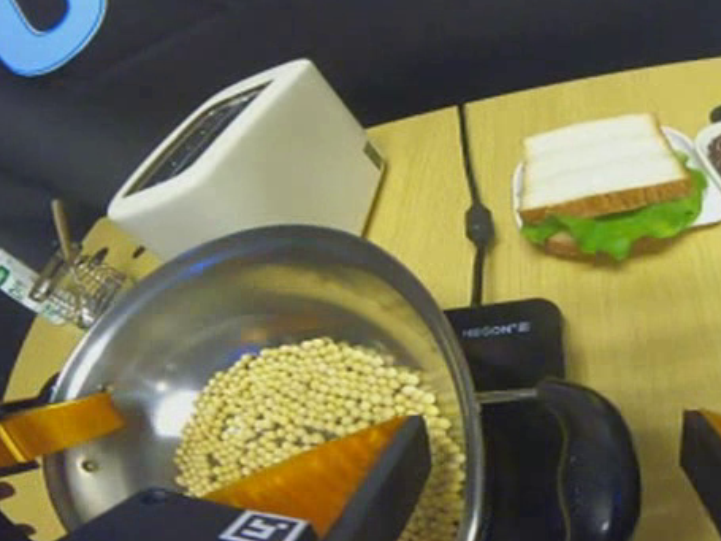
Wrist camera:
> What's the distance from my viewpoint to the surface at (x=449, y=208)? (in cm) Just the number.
34.2
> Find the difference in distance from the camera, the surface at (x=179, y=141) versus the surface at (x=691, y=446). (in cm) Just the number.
24.6
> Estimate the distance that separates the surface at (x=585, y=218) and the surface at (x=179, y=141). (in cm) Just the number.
31.1
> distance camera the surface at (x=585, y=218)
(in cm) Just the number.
23.4
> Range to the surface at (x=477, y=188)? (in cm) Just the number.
33.1
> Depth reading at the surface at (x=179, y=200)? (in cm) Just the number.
28.3
